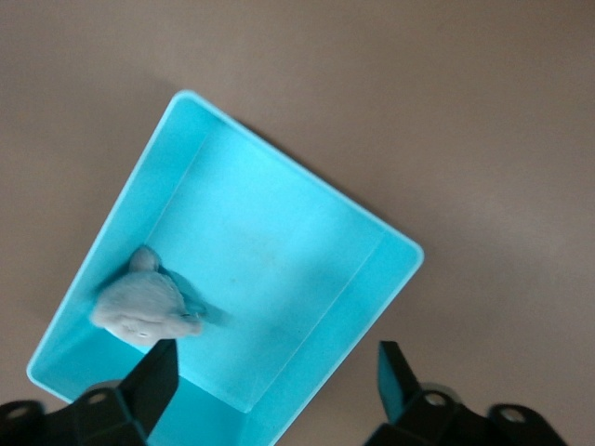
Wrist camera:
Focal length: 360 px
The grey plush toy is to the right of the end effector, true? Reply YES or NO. NO
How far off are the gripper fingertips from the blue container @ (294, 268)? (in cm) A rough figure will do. 25 centimeters
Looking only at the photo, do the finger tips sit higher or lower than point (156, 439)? higher
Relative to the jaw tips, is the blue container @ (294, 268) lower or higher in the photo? higher
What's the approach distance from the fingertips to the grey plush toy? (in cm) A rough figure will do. 19 centimeters
